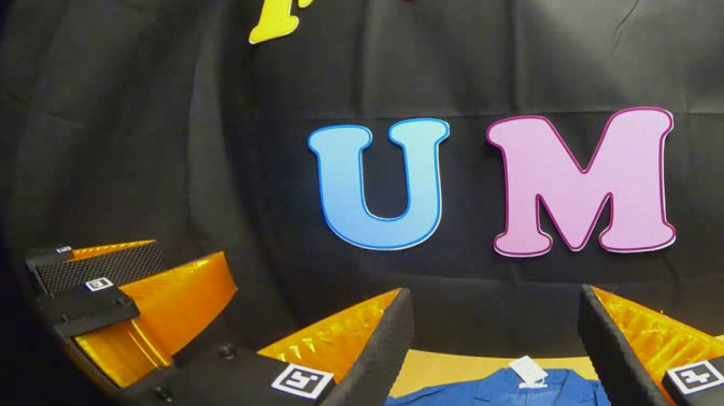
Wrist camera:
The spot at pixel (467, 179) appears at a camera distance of 63 centimetres.
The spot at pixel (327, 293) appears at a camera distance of 90 centimetres.
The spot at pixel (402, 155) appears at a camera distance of 68 centimetres.
